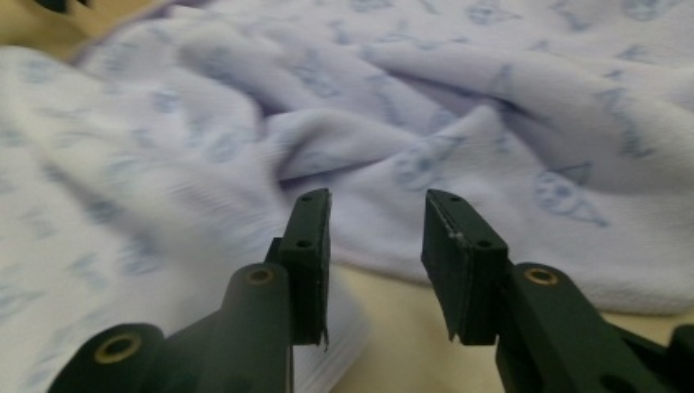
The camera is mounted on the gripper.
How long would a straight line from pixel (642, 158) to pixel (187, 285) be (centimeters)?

18.1 centimeters

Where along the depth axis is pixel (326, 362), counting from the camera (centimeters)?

10.0 centimeters

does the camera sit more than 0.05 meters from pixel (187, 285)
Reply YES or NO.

YES

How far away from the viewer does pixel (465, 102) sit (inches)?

6.9 inches

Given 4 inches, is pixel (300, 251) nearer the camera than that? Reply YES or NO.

YES

